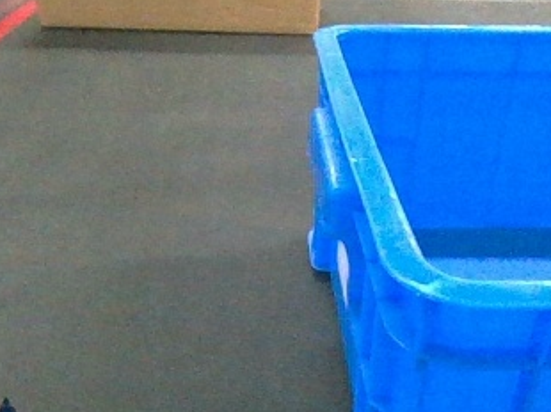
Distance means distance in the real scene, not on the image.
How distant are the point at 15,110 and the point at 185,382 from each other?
0.547 m

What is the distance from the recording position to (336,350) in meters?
0.458

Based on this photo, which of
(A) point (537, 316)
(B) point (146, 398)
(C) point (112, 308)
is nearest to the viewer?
(A) point (537, 316)

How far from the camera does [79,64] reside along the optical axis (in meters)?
1.035

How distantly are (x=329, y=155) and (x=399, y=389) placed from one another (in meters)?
0.131

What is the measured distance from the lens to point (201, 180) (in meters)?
0.694

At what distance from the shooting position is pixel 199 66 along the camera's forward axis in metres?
1.041

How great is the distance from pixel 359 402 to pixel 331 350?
0.138m

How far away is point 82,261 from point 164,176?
6.60 inches

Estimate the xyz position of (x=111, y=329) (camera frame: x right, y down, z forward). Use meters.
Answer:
(-0.109, 0.083, 0.473)

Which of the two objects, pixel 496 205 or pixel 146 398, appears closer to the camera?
pixel 146 398

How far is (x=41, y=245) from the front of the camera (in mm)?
570

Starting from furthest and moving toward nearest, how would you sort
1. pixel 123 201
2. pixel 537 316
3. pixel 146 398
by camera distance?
pixel 123 201 → pixel 146 398 → pixel 537 316

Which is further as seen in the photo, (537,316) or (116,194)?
(116,194)

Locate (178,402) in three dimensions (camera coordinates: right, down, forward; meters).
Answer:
(-0.056, 0.115, 0.411)

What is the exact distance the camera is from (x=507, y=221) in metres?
0.571

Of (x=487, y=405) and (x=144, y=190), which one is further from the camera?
(x=144, y=190)

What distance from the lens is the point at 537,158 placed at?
1.793 feet

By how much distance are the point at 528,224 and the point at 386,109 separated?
0.156m

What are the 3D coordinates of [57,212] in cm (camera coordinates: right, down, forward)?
(-19.0, 0.6, 62.7)

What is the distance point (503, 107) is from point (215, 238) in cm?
24.1

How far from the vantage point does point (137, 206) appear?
637 millimetres

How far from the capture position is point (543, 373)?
24.1cm
